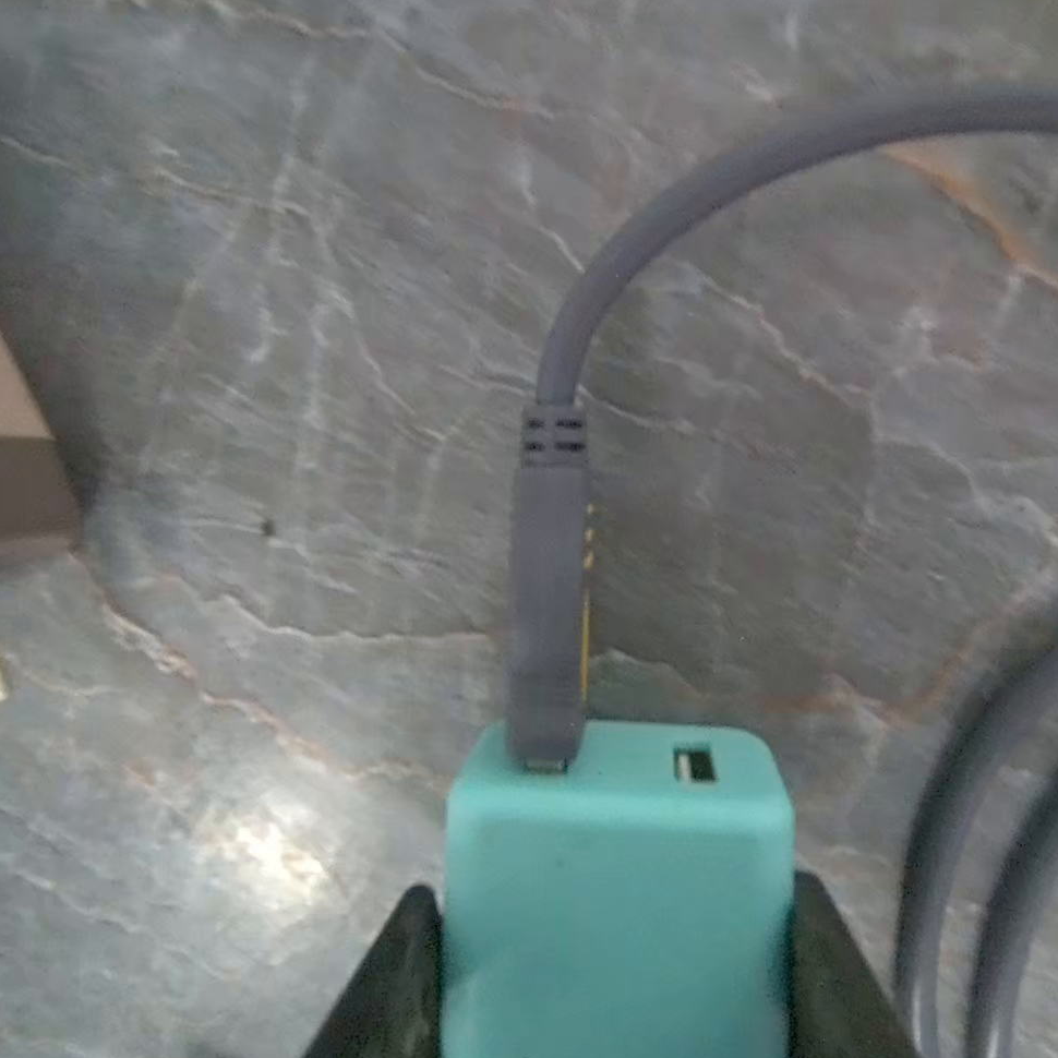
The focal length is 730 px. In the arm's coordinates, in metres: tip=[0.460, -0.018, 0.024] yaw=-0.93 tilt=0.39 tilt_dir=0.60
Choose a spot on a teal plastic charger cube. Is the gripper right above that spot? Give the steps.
Teal plastic charger cube: pixel (620, 904)
Spot straight below the gripper: (601, 932)
Offset right in the picture ≈ 0.002 m
Offset up in the picture ≈ 0.012 m
Picture right, in the arm's axes = (cos(yaw), sin(yaw)) = (cos(-0.93), sin(-0.93)) = (0.598, -0.802)
Picture up, in the arm's axes = (-sin(yaw), cos(yaw)) = (0.802, 0.598)
Move = offset right * picture right + offset up * picture up = 0.002 * (0.598, -0.802) + 0.012 * (0.802, 0.598) = (0.011, 0.006) m
New position = tip + move = (0.460, -0.018) + (0.011, 0.006) = (0.471, -0.012) m
Distance to move = sqrt(0.011^2 + 0.006^2) = 0.013 m
Lined up (within 0.02 m)? 0.013 < 0.02, so yes
